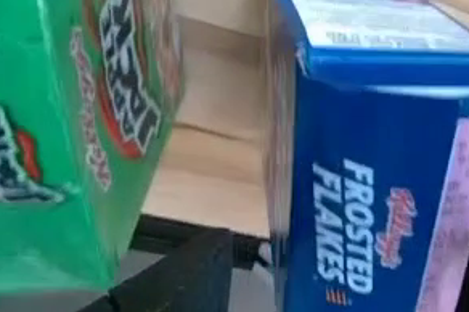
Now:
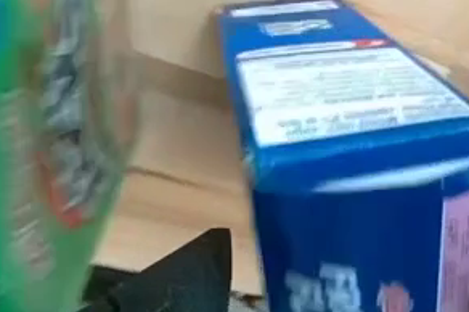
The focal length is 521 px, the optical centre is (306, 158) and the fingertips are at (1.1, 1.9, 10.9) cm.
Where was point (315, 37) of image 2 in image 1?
out of view
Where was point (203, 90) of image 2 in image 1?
[243, 50]
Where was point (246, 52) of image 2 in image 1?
out of view
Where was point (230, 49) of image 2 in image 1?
out of view
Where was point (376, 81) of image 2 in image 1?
[412, 21]
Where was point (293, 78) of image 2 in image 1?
[339, 8]
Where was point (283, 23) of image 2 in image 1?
out of view
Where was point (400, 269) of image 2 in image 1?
[410, 176]
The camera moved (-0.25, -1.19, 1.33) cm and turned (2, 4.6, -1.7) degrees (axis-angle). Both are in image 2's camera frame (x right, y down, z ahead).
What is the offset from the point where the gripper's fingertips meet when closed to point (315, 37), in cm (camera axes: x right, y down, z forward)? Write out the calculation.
Same point in image 1: out of view, so can't triangulate
Depth by eye ≈ 12.9 cm
Right of the camera = (x − centre x) × depth ÷ focal length = (315 − 306) × 12.9 ÷ 521 = 0.2 cm
Down from the camera = (y − centre y) × depth ÷ focal length = (37 − 158) × 12.9 ÷ 521 = -3.0 cm
Offset = (right, down, depth) − fingertips = (0.2, -3.0, 12.9) − (1.1, 1.9, 10.9) = (-0.9, -4.9, 2.0) cm
Between the fingers? no
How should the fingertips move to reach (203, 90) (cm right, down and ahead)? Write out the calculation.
Same point in image 1: (243, 50)
Lens distortion: small
Corrected for the turn = (243, 50) rotated by (-2, -4.6, 1.7) degrees = (204, 65)
Parallax in y = 65 − 90 = -25 px
Pixels from centre = 65 − 158 = -93 px
Depth = (focal length × move down − pixels from centre × move ahead) ÷ parallax = (521 × (-1.19) − (-93) × 1.33) ÷ (-25) = (-619.99 − (-123.69)) ÷ (-25) = -496.3 ÷ (-25) = 19.9 cm
Right of the camera = (x − centre x) × depth ÷ focal length = (203 − 306) × 19.9 ÷ 521 = -3.9 cm
Down from the camera = (y − centre y) × depth ÷ focal length = (90 − 158) × 19.9 ÷ 521 = -2.6 cm
Offset = (right, down, depth) − fingertips = (-3.9, -2.6, 19.9) − (1.1, 1.9, 10.9) = (-5.0, -4.5, 9.0) cm
Between the fingers? no
